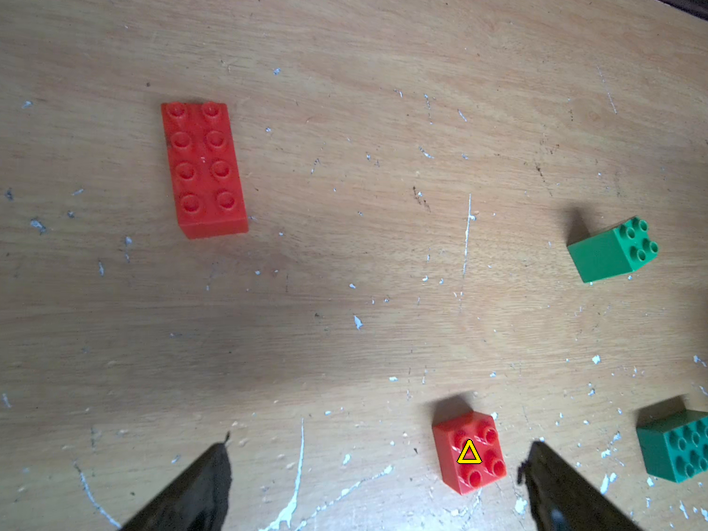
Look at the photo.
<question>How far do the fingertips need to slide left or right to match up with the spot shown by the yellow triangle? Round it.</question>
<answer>Right by 5 centimetres</answer>
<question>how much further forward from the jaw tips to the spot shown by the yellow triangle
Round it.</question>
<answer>~5 centimetres</answer>
